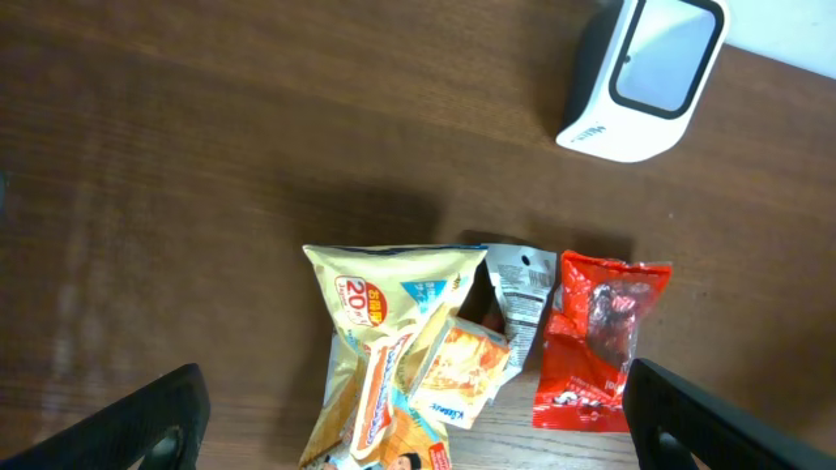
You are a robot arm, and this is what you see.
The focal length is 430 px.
**Question:** How is the white barcode scanner positioned relative to the gripper's fingertips? Answer with x, y, z in centimeters, where the camera axes are x right, y down, z forward.
**Answer:** [17.5, -17.9, 21.9]

